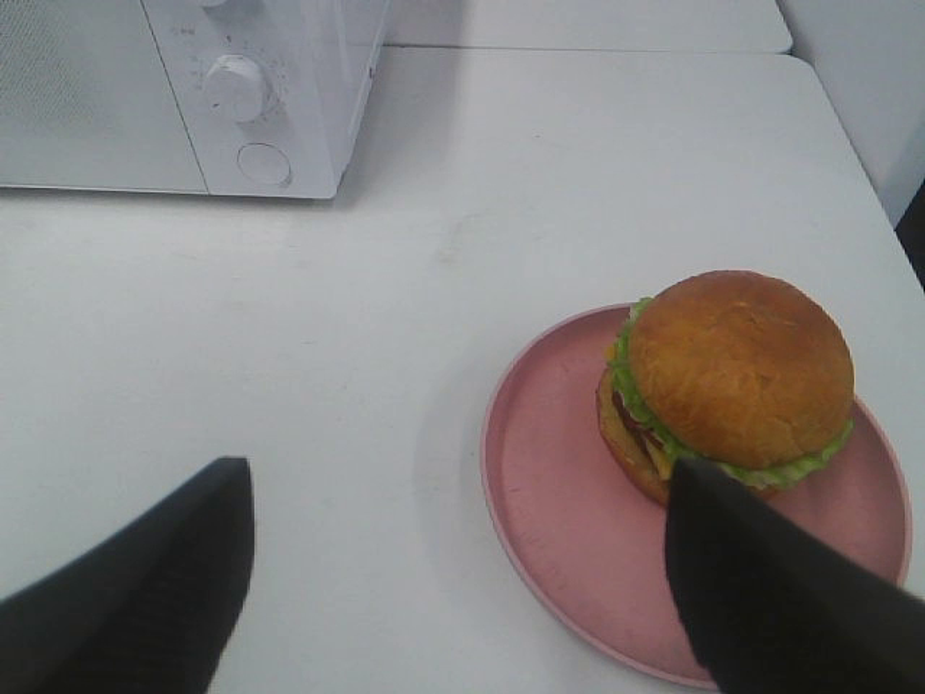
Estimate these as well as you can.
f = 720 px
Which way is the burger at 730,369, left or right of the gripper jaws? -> right
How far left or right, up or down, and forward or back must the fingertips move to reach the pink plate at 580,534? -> right 2.4 inches, down 6.1 inches and forward 7.7 inches
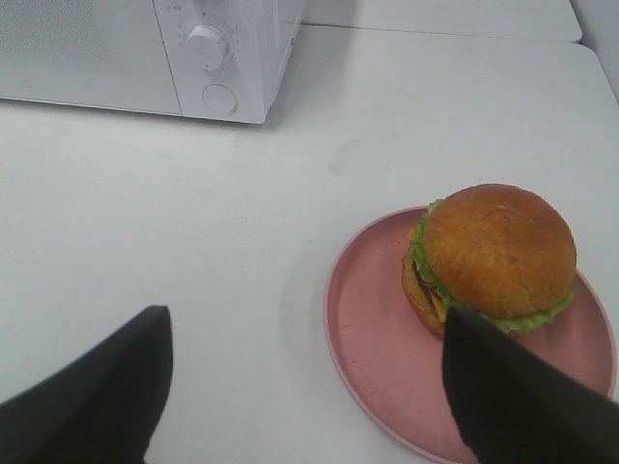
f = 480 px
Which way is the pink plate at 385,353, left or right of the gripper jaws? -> right
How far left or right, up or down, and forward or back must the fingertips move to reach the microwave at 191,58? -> left 4.0 inches, up 1.8 inches and forward 14.8 inches
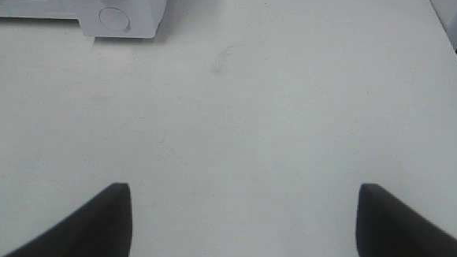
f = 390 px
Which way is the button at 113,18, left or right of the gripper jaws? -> left
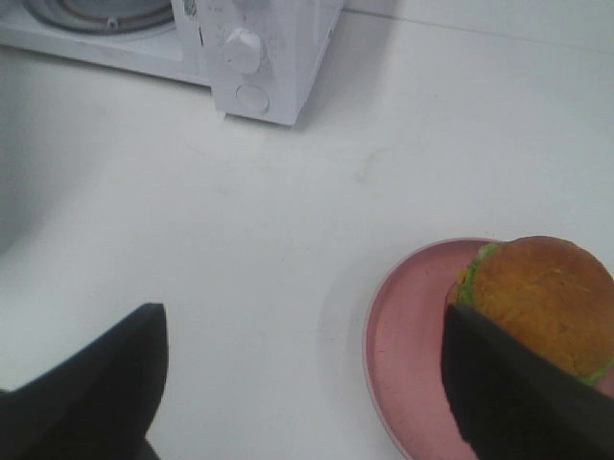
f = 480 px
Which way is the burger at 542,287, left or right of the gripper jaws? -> right
